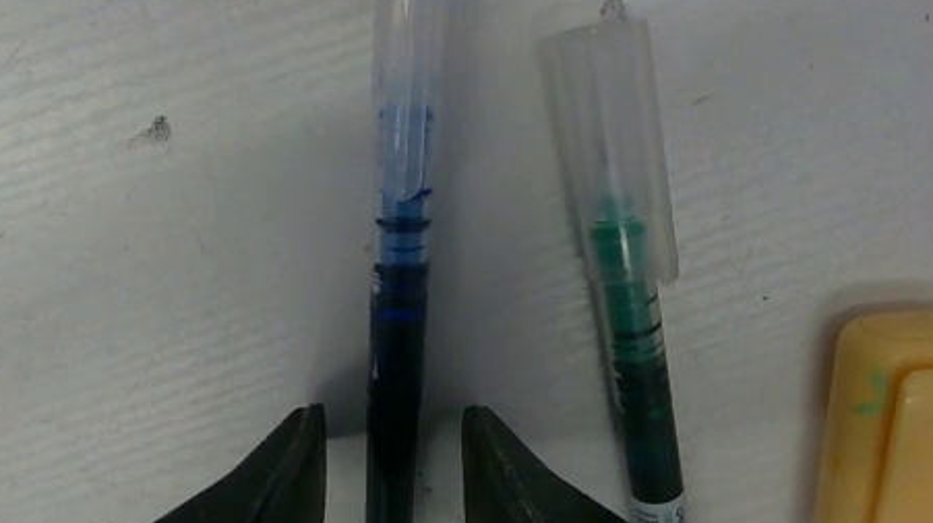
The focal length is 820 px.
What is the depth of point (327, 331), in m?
0.147
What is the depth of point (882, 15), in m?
0.124
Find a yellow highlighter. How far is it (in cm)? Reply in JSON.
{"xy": [913, 373], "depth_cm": 12.8}
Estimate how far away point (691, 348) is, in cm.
14.5
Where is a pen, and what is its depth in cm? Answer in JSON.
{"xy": [596, 65], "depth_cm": 12.7}
